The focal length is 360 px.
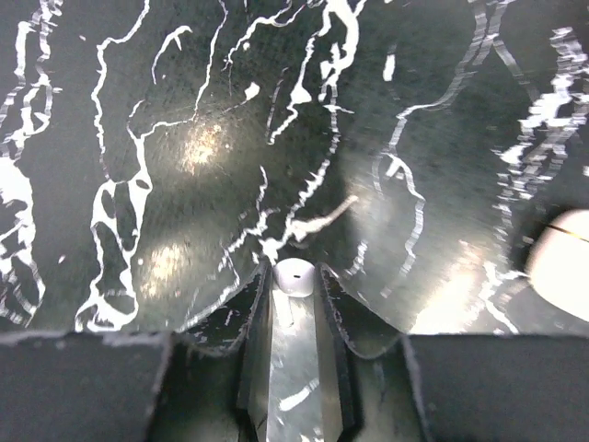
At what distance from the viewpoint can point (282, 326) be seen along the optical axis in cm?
18.0

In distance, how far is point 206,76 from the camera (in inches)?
6.13

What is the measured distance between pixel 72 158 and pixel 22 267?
0.204 feet

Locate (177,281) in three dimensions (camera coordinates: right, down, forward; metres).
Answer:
(-0.059, 0.028, 0.176)

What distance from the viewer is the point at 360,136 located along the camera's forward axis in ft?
0.52

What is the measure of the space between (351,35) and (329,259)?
0.10 meters

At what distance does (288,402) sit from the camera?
0.620ft

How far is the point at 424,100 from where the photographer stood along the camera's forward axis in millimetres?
155

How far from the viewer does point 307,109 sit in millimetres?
157

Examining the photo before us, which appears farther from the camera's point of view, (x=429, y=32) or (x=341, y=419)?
(x=429, y=32)

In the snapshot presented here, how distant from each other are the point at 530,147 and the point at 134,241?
18.7 cm

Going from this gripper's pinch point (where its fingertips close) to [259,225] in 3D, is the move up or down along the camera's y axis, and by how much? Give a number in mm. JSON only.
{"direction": "up", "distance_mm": 19}

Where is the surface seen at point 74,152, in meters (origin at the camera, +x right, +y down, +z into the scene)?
(-0.103, -0.033, 0.164)

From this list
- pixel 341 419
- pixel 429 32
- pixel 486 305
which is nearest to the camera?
pixel 341 419

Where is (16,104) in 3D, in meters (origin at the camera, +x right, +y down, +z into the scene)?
(-0.127, -0.054, 0.160)

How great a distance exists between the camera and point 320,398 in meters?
0.19

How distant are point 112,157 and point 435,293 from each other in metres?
0.17

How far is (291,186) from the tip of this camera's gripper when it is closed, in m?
0.04

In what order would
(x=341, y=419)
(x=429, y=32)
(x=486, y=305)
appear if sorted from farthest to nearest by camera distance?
(x=486, y=305)
(x=429, y=32)
(x=341, y=419)

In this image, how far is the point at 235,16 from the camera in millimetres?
150

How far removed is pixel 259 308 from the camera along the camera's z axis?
97mm

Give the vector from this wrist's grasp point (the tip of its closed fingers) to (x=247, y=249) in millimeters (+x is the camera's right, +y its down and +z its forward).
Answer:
(-22, -8, 22)

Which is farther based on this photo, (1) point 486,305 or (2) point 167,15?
(1) point 486,305

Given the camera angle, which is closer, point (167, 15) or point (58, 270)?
point (167, 15)

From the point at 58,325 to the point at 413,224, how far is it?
0.18 meters

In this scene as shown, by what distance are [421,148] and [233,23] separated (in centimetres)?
9.7

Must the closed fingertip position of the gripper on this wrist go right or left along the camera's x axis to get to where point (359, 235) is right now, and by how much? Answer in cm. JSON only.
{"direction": "right", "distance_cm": 3.0}
